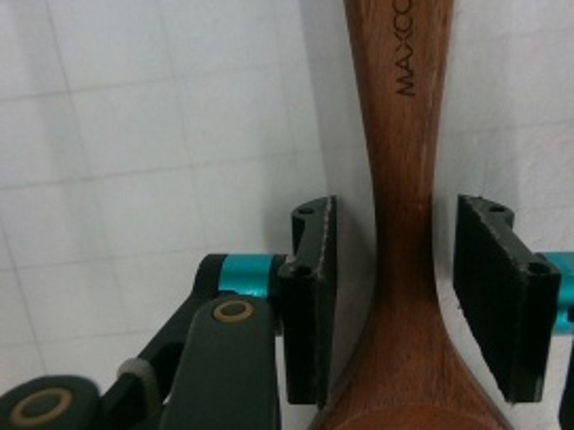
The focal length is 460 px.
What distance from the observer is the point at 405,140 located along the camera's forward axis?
0.078 metres

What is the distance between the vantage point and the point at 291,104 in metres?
0.103

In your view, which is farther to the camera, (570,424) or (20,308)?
(20,308)

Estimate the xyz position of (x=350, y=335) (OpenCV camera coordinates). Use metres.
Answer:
(0.016, 0.030, 0.114)

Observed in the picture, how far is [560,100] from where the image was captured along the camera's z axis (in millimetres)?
95

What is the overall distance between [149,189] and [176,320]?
0.047 meters

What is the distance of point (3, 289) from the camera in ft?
0.404

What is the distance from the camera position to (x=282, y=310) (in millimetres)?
70

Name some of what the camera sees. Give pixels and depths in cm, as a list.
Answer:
- spoon [399, 123]: 7.9 cm

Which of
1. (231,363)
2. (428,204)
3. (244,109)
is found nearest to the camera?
(231,363)

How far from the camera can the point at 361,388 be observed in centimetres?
10.1

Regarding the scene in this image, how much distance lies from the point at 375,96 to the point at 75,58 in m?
0.067

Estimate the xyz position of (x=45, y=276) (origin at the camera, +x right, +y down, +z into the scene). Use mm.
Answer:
(-58, 15, 121)

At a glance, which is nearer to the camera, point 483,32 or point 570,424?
point 570,424

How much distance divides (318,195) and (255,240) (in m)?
0.019

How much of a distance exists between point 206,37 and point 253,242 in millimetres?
47

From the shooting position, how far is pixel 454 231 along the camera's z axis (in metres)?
0.100

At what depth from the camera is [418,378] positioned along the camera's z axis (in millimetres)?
98
